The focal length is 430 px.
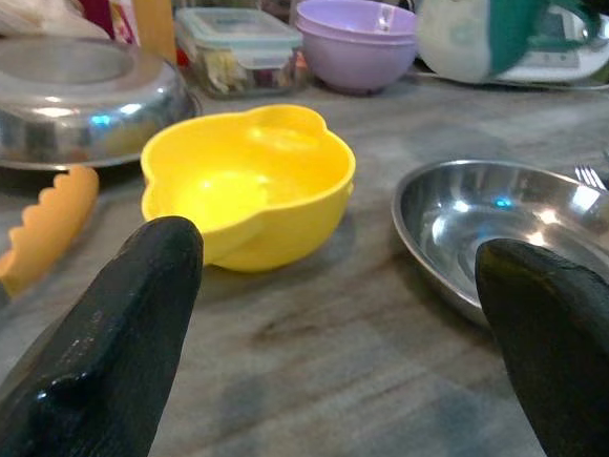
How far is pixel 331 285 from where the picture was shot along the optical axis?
0.23 metres

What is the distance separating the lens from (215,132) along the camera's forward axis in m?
0.26

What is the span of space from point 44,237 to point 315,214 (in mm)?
129

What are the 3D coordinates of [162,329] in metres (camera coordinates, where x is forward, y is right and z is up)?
(0.076, -0.025, -0.018)

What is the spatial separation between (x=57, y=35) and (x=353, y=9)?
0.33 metres

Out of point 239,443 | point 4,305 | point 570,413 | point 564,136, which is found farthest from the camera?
point 564,136

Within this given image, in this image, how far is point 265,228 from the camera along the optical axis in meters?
0.18

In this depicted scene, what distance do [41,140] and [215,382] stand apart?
0.18 m

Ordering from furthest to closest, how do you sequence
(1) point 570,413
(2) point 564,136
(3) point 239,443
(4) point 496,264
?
(2) point 564,136
(3) point 239,443
(4) point 496,264
(1) point 570,413

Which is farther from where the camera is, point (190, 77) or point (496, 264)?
point (190, 77)

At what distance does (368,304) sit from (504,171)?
14.0 cm

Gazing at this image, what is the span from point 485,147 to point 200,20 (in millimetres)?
314

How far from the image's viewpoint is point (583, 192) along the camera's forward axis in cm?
26.5

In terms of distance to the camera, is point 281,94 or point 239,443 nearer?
point 239,443

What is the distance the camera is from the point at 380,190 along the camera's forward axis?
0.30 m

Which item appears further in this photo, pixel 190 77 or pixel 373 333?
pixel 190 77

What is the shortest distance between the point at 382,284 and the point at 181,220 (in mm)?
154

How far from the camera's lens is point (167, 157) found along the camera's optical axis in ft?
0.75

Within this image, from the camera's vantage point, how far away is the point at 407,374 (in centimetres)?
18.6

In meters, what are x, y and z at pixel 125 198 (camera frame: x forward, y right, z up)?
(0.276, -0.115, 0.020)

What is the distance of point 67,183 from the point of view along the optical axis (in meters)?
0.23

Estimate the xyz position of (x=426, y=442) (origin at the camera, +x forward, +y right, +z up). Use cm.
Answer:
(16.2, 4.6, -8.1)

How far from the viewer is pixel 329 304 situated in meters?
0.21
